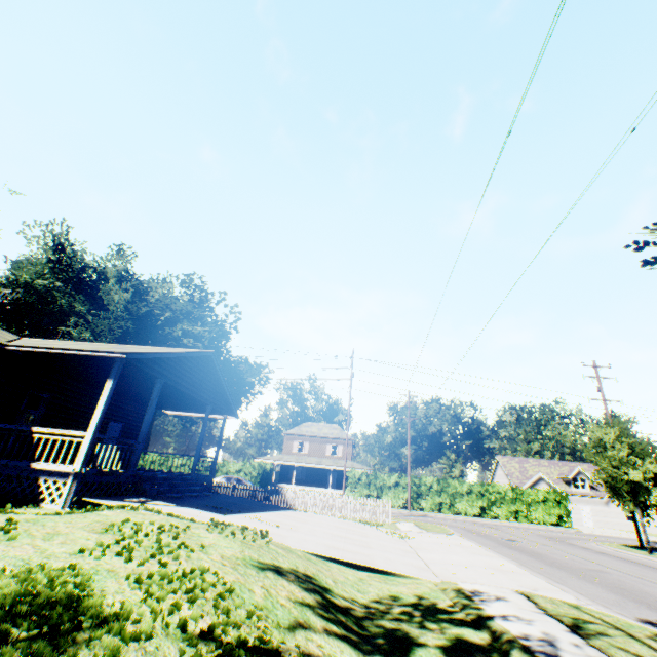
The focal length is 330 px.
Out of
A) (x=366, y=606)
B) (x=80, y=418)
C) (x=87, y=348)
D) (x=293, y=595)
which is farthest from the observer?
(x=80, y=418)

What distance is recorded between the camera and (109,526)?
19.8ft

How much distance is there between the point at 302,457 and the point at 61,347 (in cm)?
4131

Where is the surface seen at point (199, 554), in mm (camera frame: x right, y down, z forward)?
(-2030, 3566, 5176)

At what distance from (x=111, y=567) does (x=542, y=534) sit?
28600 millimetres

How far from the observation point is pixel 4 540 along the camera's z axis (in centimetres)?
455

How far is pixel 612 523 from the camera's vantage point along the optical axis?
1585 inches

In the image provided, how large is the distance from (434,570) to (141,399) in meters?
16.2

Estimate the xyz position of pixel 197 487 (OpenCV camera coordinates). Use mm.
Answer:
(-6179, 7487, 15508)

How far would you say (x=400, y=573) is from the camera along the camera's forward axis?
8555 millimetres

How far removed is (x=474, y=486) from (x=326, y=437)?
69.5 ft

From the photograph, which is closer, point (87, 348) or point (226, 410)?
point (87, 348)

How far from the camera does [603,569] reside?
1212cm

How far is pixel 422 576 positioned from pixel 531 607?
97.5 inches

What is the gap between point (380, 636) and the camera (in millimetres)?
4754

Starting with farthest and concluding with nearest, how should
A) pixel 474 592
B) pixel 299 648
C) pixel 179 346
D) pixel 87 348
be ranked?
1. pixel 179 346
2. pixel 87 348
3. pixel 474 592
4. pixel 299 648

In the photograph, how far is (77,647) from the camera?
255 centimetres

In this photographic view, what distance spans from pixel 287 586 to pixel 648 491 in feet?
74.6

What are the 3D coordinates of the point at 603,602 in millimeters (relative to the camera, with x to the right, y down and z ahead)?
(6479, 6454, 7750)

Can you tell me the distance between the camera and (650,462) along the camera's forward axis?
59.1 feet

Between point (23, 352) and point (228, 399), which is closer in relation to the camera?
point (23, 352)

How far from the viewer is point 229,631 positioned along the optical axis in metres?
3.37

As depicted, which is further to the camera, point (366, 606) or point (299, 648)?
point (366, 606)
